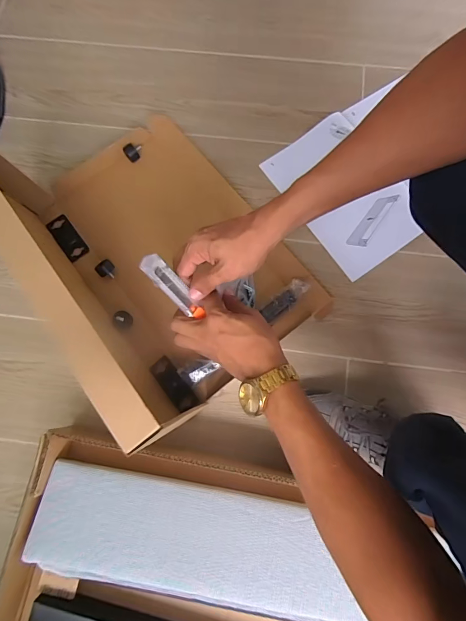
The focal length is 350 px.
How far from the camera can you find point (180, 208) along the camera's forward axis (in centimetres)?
65.4

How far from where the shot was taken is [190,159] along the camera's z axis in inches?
26.25

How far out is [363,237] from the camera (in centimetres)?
62.7

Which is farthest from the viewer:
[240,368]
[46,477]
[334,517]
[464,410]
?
[464,410]

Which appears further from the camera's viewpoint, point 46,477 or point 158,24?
point 158,24

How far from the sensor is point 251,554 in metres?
0.466

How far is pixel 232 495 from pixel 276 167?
56.5cm

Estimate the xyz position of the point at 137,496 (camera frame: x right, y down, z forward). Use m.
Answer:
(-0.134, 0.261, 0.493)

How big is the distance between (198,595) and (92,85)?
0.906m

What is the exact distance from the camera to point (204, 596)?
45.1 centimetres

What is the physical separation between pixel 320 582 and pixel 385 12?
1039mm

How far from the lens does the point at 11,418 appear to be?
22.84 inches

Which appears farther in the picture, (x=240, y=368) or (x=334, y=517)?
(x=240, y=368)

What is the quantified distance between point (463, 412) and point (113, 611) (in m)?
0.599

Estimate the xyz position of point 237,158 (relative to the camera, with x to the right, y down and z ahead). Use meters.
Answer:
(0.008, -0.293, 0.676)

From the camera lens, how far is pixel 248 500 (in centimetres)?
49.0

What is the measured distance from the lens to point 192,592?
45.2cm

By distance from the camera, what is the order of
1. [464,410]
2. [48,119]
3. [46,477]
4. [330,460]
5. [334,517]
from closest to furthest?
[334,517] < [330,460] < [46,477] < [464,410] < [48,119]

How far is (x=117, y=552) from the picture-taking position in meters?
0.472

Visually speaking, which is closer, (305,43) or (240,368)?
(240,368)

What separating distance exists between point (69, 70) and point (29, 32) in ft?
0.442

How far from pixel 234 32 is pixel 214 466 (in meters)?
0.828

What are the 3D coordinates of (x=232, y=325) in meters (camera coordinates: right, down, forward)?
(0.000, 0.017, 0.393)
